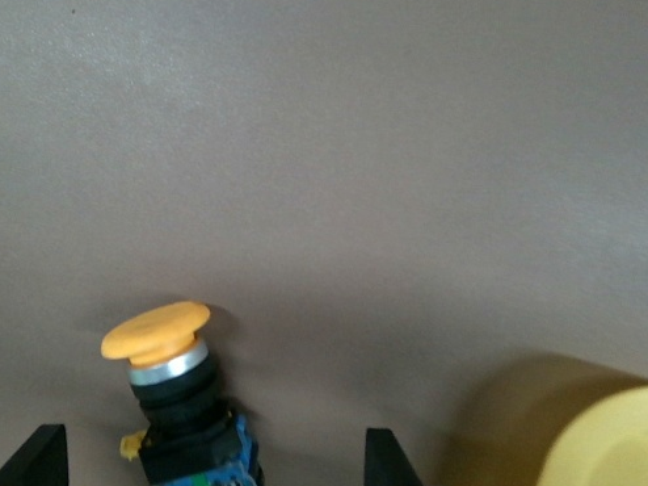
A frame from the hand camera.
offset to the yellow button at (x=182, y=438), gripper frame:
Left: 0.5 inches, then up: 0.0 inches, then forward: 0.0 inches
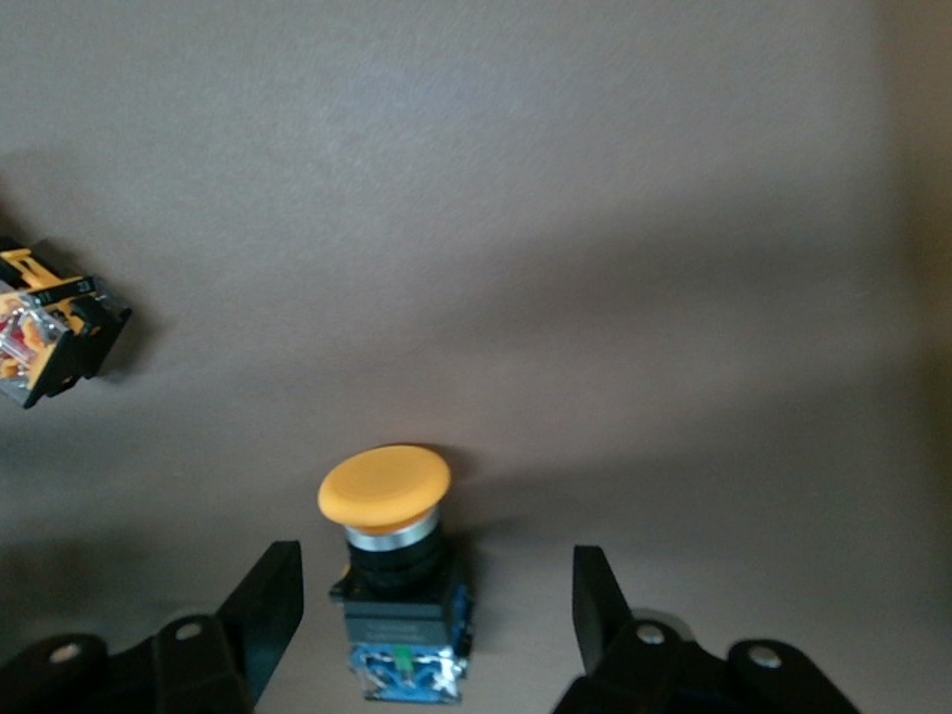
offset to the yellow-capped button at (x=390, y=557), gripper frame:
Left: 0.6 inches, then up: 0.2 inches, then back: 0.1 inches
